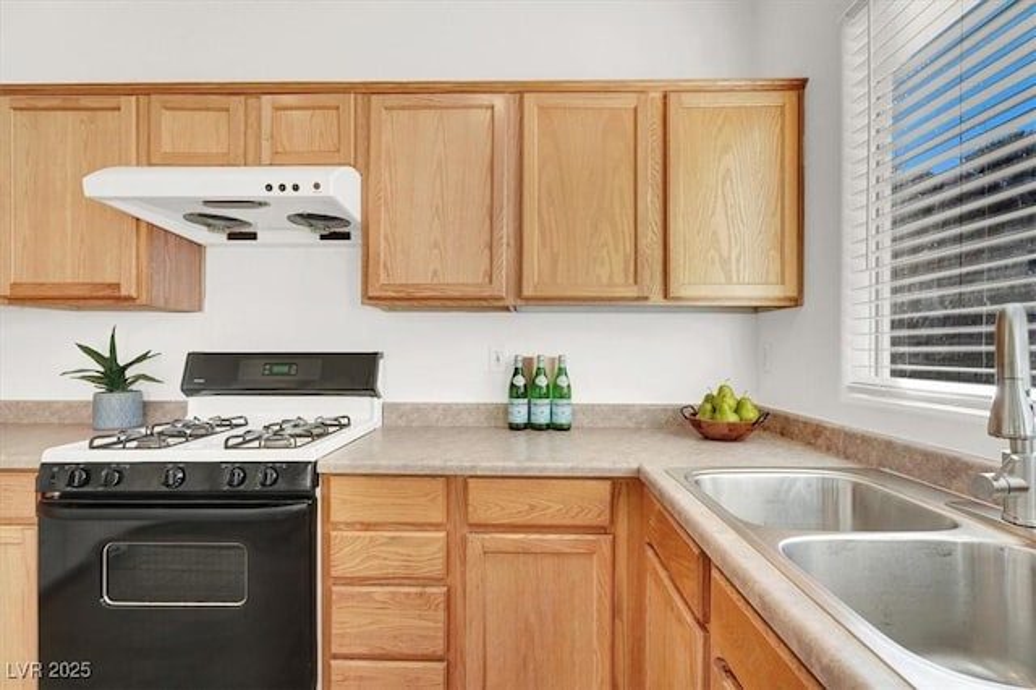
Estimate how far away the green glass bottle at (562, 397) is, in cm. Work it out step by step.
Opposite edges: (561, 355), (561, 430)
True size ≈ 28.6 cm
Size in pixels = 430 − 355 = 75 px
Focal length ≈ 580 px
Depth = focal length × true size ÷ size in pixels = 580 × 28.6 ÷ 75 = 221.2 cm
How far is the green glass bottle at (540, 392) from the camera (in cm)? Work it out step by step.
Opposite edges: (540, 355), (540, 430)
True size ≈ 28.5 cm
Size in pixels = 430 − 355 = 75 px
Depth = focal length × true size ÷ size in pixels = 580 × 28.5 ÷ 75 = 220.4 cm
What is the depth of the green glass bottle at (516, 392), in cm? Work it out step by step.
Opposite edges: (519, 355), (517, 430)
True size ≈ 28.8 cm
Size in pixels = √((519 − 517)² + (430 − 355)²) = 75 px
Depth = focal length × true size ÷ size in pixels = 580 × 28.8 ÷ 75 = 222.7 cm
